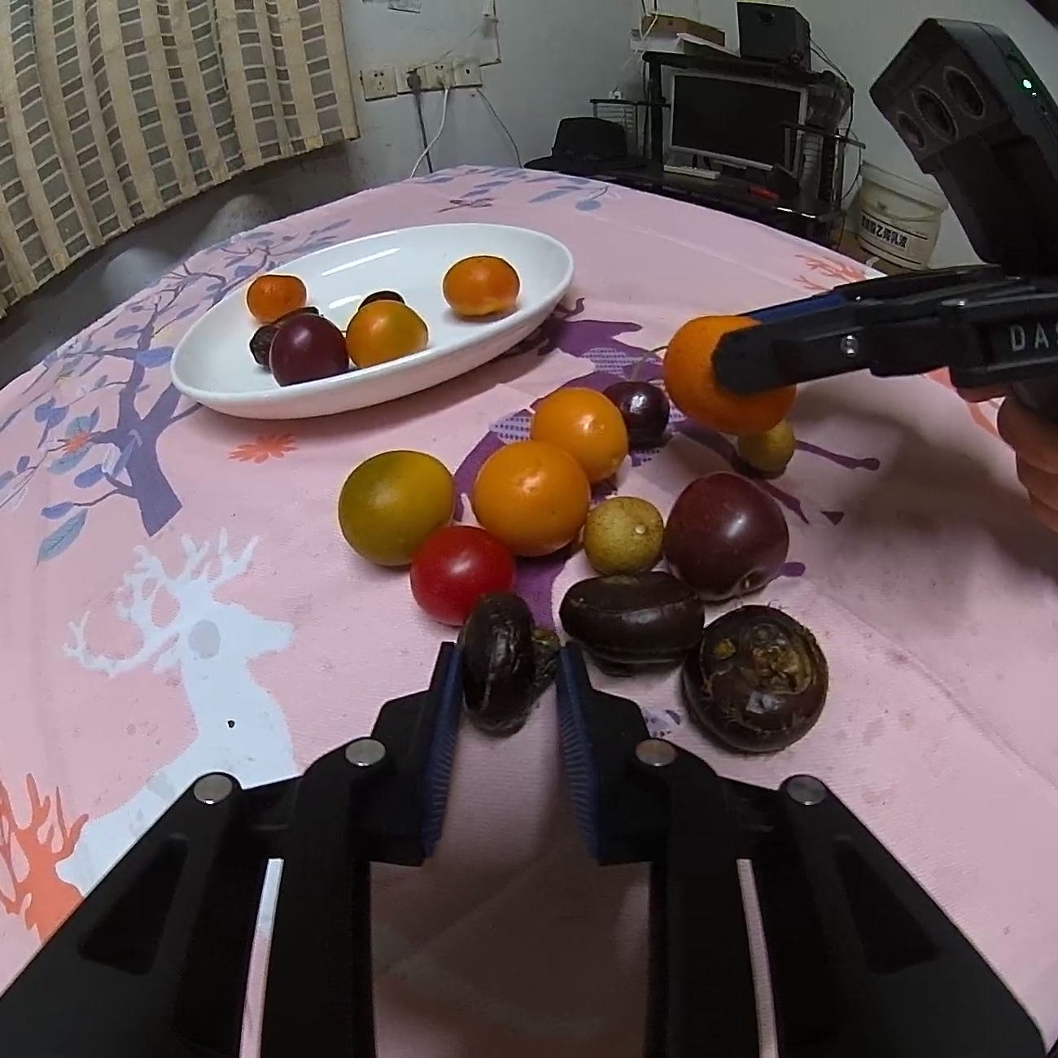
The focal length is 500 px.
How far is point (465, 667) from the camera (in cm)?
11.4
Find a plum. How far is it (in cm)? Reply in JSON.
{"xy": [725, 536], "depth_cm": 13.1}
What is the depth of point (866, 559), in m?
0.15
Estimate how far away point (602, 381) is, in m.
0.23
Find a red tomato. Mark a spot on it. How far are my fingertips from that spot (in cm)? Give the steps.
Where the fingertips would meet: at (506, 666), depth ~ 13.1 cm
Red tomato: at (461, 571), depth ~ 14.1 cm
Forward = object depth - fingertip depth = 14.1 - 13.1 = 1.0 cm
Right of the fingertips ~ -1.3 cm
Down from the fingertips ~ -2.5 cm
Total distance = sqrt(forward**2 + right**2 + down**2) = sqrt(1.0**2 + (-1.3)**2 + (-2.5)**2) = 3.0 cm
